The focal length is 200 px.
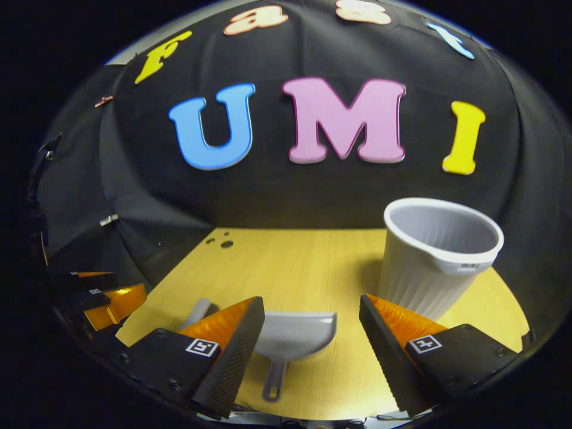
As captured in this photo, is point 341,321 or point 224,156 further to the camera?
point 224,156

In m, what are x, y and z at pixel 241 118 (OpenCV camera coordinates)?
(-0.135, -0.312, 0.476)

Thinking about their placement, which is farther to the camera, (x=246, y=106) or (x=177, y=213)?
(x=177, y=213)

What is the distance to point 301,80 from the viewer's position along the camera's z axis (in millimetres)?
389

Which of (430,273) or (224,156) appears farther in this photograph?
(224,156)

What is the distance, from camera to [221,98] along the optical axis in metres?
0.442

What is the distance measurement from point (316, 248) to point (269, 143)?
387 millimetres

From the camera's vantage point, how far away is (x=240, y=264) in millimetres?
548

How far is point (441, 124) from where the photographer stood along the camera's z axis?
1.180 feet

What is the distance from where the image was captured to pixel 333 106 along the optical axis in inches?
16.53

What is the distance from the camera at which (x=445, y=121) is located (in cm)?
34.8

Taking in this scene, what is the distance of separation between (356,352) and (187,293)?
45.0cm

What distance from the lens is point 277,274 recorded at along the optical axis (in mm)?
500

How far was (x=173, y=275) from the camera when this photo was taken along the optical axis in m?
0.504

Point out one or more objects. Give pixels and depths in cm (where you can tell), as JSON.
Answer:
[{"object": "grey dustpan", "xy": [292, 343]}, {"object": "grey ribbed garbage bin", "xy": [436, 257], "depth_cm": 16.9}]

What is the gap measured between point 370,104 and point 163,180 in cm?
76.1

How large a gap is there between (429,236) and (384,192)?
9.81 inches

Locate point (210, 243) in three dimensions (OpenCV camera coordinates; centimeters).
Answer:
(-28.4, 12.2, 66.9)
